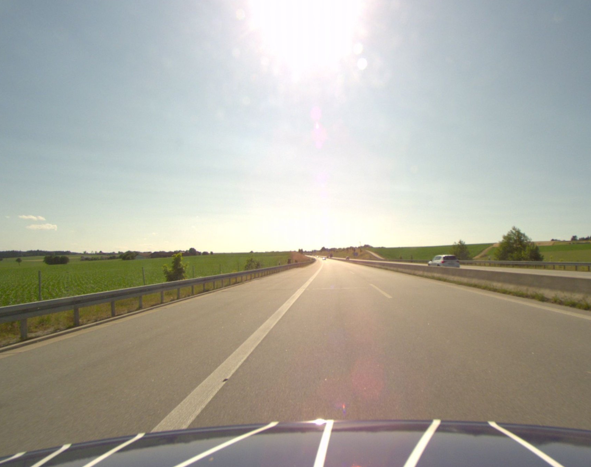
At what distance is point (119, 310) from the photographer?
11287mm

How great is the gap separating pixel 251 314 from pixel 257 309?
893 mm

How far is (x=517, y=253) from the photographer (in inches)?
1507

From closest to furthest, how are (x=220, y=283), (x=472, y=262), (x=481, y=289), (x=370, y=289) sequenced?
(x=481, y=289) < (x=370, y=289) < (x=220, y=283) < (x=472, y=262)

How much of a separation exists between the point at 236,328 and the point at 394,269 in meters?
27.1

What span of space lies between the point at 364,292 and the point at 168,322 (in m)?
8.20

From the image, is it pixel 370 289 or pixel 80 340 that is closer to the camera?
pixel 80 340

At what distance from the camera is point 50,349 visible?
22.4 ft

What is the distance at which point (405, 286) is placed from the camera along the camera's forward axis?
51.3 feet

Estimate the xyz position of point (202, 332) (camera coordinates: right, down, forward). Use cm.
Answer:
(-218, 235, 758)

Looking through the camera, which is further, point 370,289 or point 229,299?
point 370,289

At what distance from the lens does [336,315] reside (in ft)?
28.7

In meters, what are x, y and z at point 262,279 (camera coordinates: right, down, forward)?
(-2.56, 3.86, 26.36)

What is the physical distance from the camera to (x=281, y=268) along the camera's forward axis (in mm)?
44198

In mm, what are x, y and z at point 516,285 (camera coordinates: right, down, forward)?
(8281, 1913, 10825)

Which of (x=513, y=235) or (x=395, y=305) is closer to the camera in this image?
(x=395, y=305)

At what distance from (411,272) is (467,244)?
38987mm

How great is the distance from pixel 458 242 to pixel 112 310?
5956 centimetres

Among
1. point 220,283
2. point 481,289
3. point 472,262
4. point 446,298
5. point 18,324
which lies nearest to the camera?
point 18,324

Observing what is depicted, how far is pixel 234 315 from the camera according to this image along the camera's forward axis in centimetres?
972

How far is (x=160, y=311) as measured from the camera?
1156 centimetres

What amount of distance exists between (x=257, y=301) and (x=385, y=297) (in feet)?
16.8

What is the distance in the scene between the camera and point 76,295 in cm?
4906
